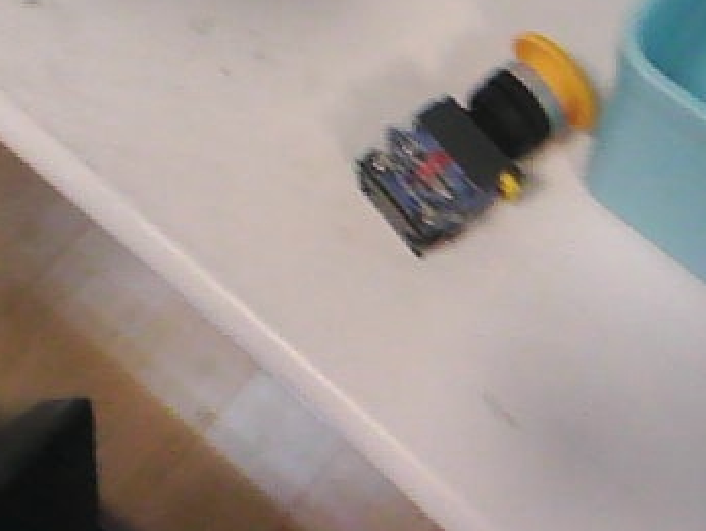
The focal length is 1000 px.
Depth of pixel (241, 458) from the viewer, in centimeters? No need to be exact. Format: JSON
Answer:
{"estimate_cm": 111}
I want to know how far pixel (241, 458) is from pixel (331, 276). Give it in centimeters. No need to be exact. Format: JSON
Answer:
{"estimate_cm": 79}
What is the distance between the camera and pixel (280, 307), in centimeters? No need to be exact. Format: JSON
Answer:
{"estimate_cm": 35}
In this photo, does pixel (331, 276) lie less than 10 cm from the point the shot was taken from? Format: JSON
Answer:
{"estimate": false}
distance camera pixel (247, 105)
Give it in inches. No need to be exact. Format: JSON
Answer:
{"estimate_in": 14}
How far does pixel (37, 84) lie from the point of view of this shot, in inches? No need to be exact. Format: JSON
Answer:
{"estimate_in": 14}
